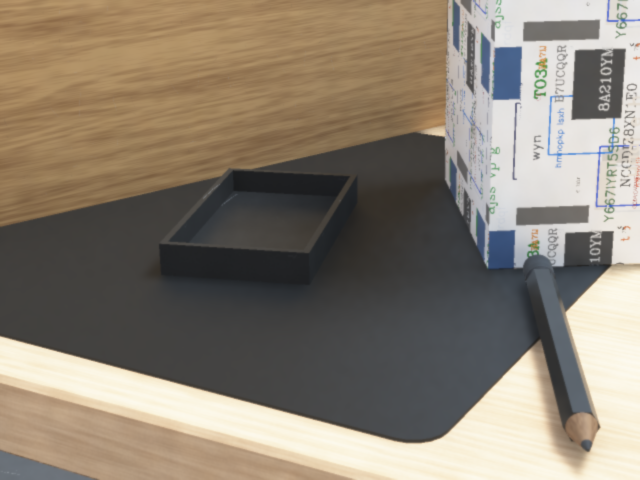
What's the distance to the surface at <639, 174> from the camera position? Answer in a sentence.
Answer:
Its depth is about 47.1 centimetres.
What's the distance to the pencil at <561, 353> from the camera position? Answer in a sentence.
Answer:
Its depth is about 39.2 centimetres.
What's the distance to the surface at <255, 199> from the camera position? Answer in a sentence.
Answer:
Its depth is about 55.2 centimetres.
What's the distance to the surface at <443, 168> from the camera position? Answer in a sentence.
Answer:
Its depth is about 59.7 centimetres.
